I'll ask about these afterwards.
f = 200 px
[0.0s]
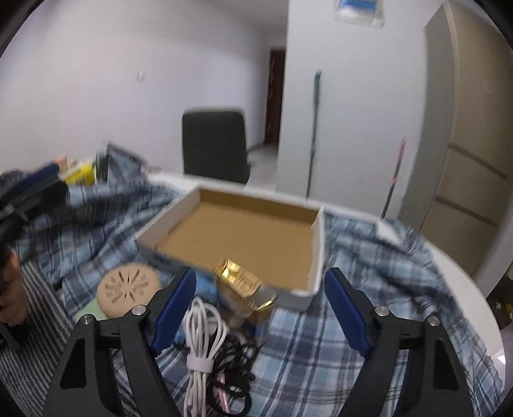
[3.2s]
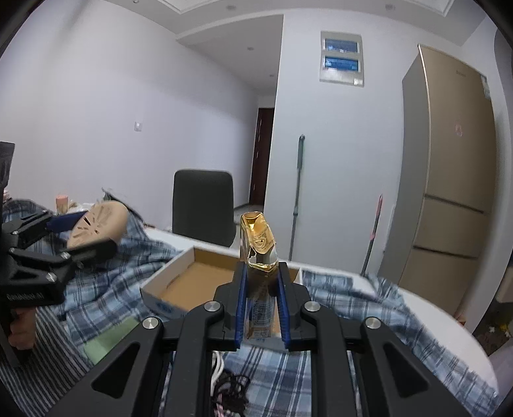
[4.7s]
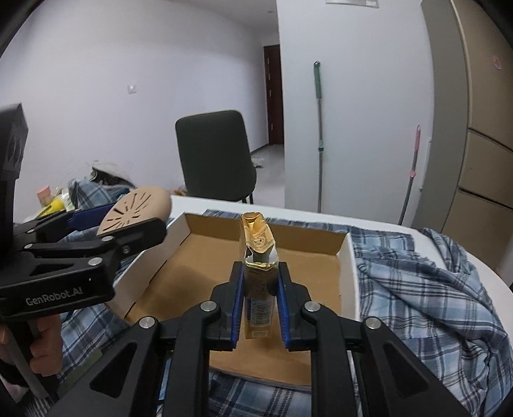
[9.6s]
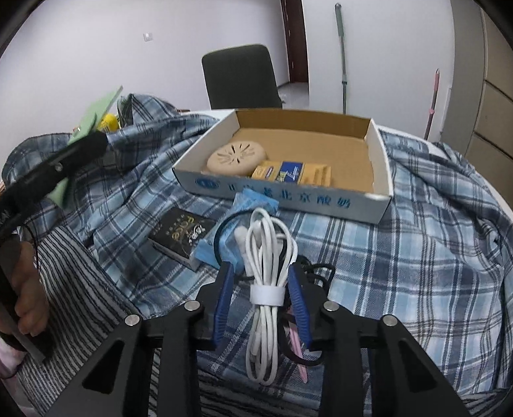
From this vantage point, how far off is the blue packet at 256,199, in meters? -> 0.18m
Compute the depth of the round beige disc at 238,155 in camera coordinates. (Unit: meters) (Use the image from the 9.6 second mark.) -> 0.27m
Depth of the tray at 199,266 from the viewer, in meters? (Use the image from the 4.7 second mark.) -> 0.25m
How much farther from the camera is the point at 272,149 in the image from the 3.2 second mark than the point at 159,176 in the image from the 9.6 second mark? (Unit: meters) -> 1.15m
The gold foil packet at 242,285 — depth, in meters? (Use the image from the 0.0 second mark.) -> 0.14m
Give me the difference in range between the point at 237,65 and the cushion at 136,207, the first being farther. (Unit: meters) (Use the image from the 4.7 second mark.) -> 2.46m
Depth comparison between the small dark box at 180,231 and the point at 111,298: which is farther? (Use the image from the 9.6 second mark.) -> The small dark box at 180,231
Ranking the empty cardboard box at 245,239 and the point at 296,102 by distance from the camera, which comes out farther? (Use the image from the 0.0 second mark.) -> The point at 296,102
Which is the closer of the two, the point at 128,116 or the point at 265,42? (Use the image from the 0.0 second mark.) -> The point at 128,116
